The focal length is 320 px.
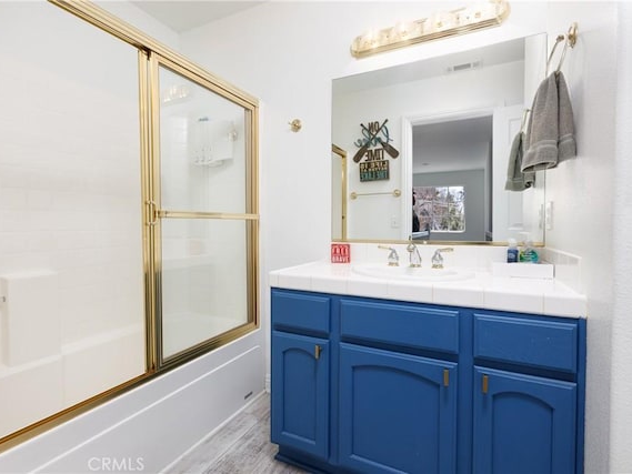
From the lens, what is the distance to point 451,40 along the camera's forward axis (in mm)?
1665

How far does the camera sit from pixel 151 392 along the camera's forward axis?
4.79 ft

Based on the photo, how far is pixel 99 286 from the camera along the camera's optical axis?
2153 millimetres

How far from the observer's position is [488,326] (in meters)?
1.08

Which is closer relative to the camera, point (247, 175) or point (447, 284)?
point (447, 284)

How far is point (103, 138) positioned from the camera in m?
2.18

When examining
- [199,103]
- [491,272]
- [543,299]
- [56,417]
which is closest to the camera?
[543,299]

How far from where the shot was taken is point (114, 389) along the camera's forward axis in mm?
1383

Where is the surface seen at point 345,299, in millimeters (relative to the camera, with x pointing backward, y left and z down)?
(-1335, -126, 257)

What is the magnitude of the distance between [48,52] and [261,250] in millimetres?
1661

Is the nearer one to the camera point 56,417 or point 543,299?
point 543,299

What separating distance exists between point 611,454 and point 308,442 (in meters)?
1.07

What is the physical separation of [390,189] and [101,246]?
1.89 metres

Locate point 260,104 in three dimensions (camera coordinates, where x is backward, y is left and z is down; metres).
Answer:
(-2.20, 0.37, -0.89)

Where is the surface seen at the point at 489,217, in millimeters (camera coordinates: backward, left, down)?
(-1635, -889, -102)

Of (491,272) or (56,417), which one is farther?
(491,272)

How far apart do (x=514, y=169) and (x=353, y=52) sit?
3.66 ft

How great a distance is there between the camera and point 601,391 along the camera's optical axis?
0.85 meters

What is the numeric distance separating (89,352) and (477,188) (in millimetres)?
2443

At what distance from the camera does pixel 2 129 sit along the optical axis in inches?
69.2

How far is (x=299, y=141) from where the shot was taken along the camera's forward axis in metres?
2.10

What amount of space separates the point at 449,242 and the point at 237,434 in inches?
60.5

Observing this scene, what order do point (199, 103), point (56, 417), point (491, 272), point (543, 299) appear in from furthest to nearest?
point (199, 103) → point (491, 272) → point (56, 417) → point (543, 299)
